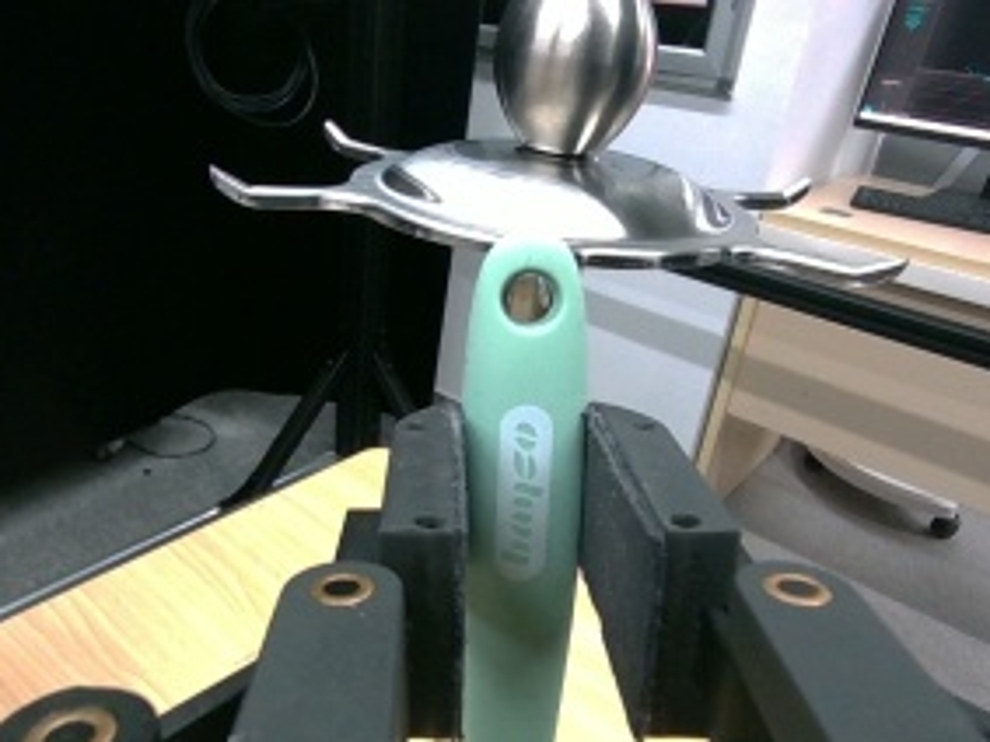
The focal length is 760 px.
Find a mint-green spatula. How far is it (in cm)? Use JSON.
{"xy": [522, 509], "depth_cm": 10.5}
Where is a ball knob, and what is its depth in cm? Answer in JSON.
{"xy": [575, 61], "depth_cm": 14.1}
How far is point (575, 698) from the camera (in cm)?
53.7
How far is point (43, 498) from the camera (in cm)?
165.3
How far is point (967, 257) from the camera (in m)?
1.194
